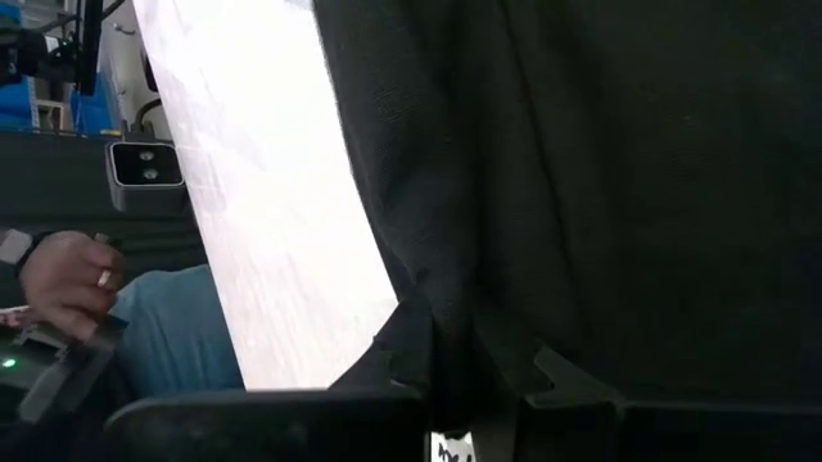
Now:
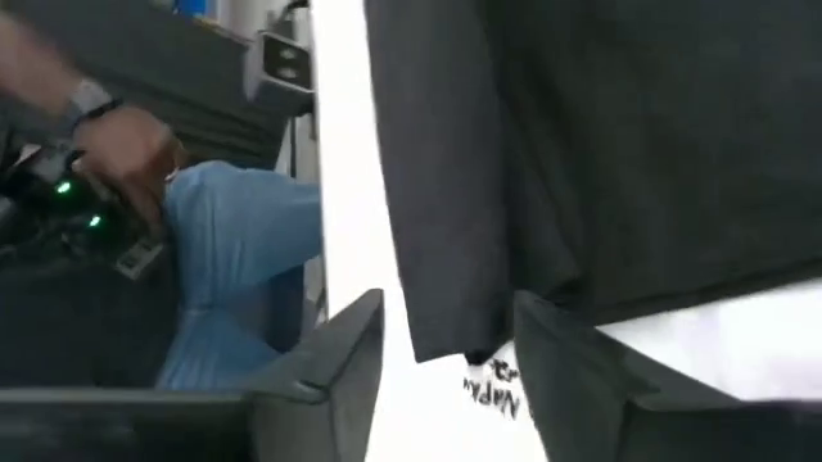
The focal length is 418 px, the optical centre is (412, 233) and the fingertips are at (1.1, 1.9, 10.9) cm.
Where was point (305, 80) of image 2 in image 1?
[169, 176]
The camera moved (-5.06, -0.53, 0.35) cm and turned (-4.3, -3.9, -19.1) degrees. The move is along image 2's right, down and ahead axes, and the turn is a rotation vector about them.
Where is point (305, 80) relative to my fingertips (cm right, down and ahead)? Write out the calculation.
In image 1: (169, 176)
Lens distortion: small
Corrected for the turn = (169, 176) rotated by (4.3, 3.9, 19.1) degrees = (237, 76)
Disparity in x = 237 − 305 = -68 px
Pixels from centre = 237 − 412 = -175 px
Depth = (focal length × move right − pixels from centre × move ahead) / disparity = (418 × (-5.06) − (-175) × 0.35) / (-68) = (-2115.08 − (-61.25)) / (-68) = -2053.83 / (-68) = 30.2 cm
Right of the camera ≈ -7.9 cm
Down from the camera ≈ -11.2 cm
Offset = (right, down, depth) − fingertips = (-7.9, -11.2, 30.2) − (1.1, 1.9, 10.9) = (-9.0, -13.1, 19.3) cm
Between the fingers? no
